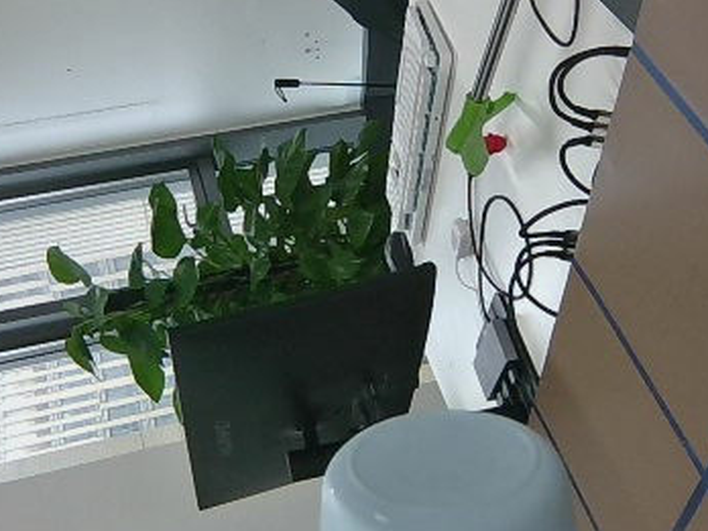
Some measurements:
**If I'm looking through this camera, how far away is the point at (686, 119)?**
652mm.

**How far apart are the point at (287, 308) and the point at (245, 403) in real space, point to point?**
184mm.

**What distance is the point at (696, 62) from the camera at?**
626mm.

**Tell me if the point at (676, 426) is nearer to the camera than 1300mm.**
Yes.

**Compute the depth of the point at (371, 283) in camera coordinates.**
1074mm.

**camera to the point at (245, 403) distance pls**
1180mm.

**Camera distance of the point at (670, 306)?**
727mm.

